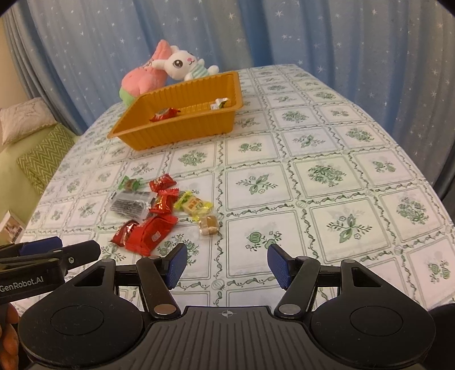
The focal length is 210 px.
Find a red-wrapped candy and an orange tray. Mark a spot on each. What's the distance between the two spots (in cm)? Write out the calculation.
Red-wrapped candy: at (165, 181), depth ≈ 31.2 cm
Orange tray: at (193, 96), depth ≈ 49.4 cm
Gap in the image plane ≈ 23.1 cm
Depth gap = 49.4 - 31.2 = 18.2 cm
Straight-line distance = √(gap in the image plane² + depth gap²) = √(23.1² + 18.2²) = 29.4 cm
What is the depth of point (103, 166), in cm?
42.1
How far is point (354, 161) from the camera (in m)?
0.279
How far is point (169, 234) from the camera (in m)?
0.261
